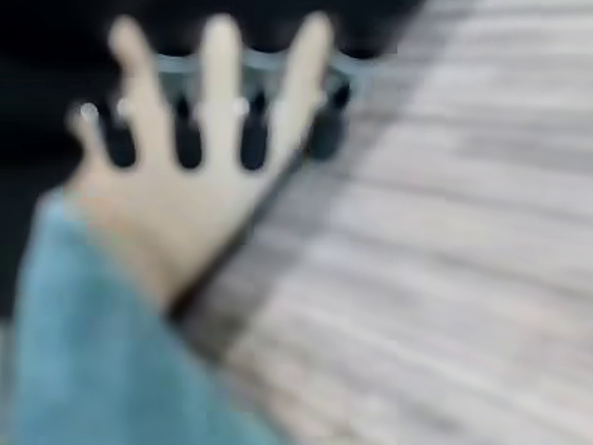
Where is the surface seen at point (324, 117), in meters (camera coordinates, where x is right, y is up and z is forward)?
(0.006, 0.024, 0.113)

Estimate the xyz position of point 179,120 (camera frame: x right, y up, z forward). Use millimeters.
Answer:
(-31, 27, 122)

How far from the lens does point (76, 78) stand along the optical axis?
0.198 ft

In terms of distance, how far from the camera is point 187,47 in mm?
99

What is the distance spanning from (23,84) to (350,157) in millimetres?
578

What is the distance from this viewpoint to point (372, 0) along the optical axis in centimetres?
8.4

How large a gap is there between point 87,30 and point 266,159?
8.3 centimetres

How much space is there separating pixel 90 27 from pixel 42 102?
0.45 inches

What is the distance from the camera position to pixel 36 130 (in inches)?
2.38

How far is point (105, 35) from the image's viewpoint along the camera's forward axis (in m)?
0.06

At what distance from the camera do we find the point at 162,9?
83mm

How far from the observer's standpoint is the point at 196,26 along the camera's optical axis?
0.295 feet

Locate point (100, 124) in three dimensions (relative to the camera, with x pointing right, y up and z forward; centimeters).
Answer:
(-5.5, 2.8, 12.7)

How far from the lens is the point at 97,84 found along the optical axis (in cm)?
6.3

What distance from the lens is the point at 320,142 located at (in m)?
0.12
